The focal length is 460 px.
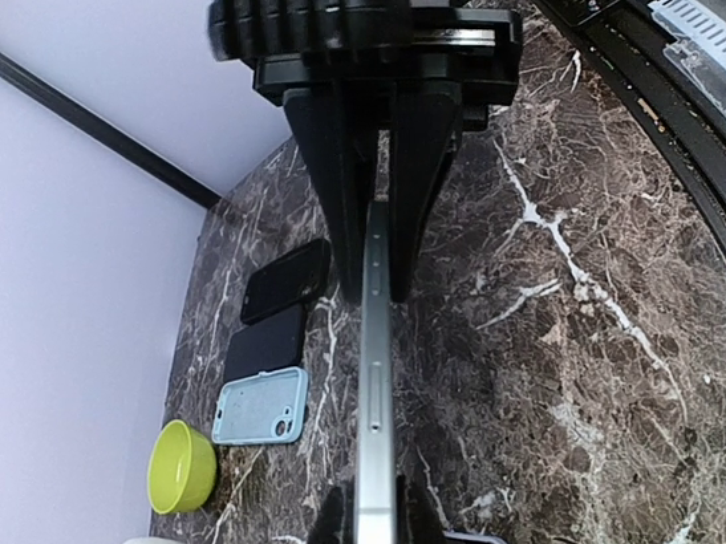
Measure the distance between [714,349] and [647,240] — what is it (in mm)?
87

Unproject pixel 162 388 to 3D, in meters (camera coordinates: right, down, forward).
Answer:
(-0.331, 0.193, 0.689)

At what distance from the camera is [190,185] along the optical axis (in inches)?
36.03

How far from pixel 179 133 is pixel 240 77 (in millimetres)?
188

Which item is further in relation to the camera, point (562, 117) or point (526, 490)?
point (562, 117)

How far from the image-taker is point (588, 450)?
22.9 centimetres

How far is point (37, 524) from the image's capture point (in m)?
0.43

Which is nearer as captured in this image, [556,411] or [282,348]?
[556,411]

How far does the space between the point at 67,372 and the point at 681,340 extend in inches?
28.66

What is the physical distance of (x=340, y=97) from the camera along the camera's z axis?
0.14 m

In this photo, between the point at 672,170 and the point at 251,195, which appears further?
the point at 251,195

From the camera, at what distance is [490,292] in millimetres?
333

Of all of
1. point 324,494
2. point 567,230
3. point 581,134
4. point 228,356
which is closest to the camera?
point 567,230

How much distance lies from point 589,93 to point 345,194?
30.3 cm

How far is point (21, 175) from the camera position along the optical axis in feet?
2.05

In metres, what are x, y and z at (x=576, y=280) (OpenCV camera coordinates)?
(0.144, 0.006, 0.284)

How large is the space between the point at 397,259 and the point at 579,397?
6.74 inches

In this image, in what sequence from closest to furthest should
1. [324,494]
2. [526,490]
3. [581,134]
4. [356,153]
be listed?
[356,153] < [526,490] < [581,134] < [324,494]

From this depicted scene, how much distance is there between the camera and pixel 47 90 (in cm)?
69.1

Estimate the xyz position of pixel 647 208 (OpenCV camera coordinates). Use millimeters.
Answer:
(192, -42, 265)

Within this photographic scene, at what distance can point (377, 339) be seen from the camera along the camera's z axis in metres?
0.11

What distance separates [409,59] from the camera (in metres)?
0.13

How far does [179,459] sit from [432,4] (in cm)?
54.2
